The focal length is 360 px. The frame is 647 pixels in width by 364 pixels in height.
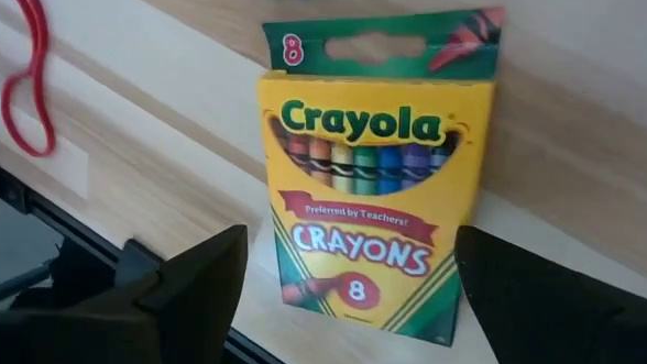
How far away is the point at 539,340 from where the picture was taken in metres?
0.072

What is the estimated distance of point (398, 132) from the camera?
0.105 metres

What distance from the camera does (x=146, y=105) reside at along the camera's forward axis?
0.153 metres

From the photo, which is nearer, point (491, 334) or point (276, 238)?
point (491, 334)

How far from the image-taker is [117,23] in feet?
0.462

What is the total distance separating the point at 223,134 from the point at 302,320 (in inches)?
3.79

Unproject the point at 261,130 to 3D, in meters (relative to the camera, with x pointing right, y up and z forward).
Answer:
(-0.024, 0.020, 0.136)

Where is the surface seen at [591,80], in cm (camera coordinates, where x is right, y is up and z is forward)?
(6.8, 2.6, 9.1)

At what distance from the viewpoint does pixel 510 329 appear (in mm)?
81

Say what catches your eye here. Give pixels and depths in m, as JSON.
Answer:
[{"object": "yellow-green crayon box", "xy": [375, 188], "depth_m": 0.116}]

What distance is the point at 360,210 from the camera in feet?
0.398

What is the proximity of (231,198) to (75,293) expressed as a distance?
0.539 ft

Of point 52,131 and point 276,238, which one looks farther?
point 52,131

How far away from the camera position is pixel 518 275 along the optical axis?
0.254 feet

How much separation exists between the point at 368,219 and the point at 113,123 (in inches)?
5.09

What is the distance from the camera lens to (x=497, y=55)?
9.7 centimetres

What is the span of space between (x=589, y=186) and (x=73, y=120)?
0.714 ft

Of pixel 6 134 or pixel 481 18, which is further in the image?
pixel 6 134
